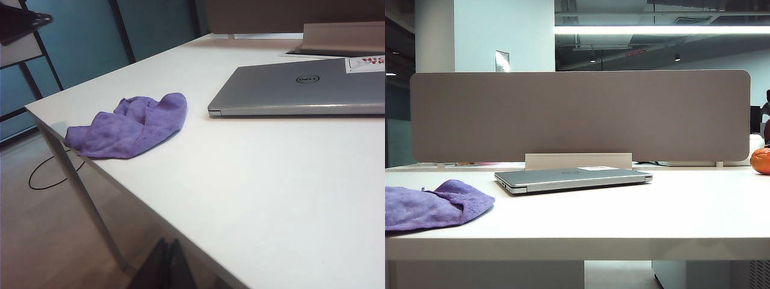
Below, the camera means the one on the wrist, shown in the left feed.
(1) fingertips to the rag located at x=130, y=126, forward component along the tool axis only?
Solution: The rag located at x=130, y=126 is 36.2 centimetres ahead.
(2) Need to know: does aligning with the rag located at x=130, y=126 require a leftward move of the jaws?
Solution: Yep.
